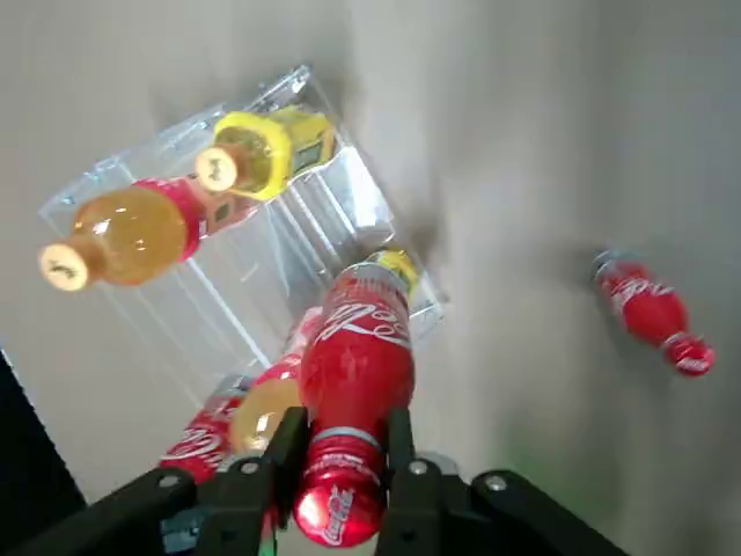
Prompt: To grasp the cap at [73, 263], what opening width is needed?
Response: 0.034 m.

